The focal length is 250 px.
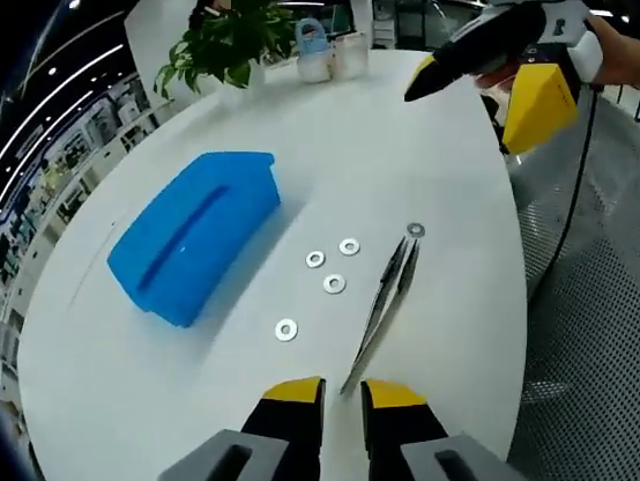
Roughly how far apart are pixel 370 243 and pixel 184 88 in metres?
2.849

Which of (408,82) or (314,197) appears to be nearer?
(314,197)

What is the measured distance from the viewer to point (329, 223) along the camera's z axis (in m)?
0.215

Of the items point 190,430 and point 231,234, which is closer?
point 190,430

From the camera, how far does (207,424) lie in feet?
0.395

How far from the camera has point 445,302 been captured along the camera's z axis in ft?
0.481

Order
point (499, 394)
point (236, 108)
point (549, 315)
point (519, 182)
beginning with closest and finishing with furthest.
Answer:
point (499, 394), point (549, 315), point (519, 182), point (236, 108)

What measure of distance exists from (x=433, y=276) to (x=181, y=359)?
0.677 ft

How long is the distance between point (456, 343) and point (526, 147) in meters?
0.121

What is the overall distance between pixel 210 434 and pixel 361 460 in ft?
0.335

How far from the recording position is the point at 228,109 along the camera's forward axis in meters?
0.585

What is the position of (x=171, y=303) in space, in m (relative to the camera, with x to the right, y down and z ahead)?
(-0.111, 0.043, 0.152)

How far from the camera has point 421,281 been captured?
161 mm

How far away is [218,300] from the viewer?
18.6 centimetres

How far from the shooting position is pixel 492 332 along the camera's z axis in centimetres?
12.3

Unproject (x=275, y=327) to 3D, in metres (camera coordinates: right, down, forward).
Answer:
(-0.032, 0.060, 0.161)

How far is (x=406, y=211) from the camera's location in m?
0.207
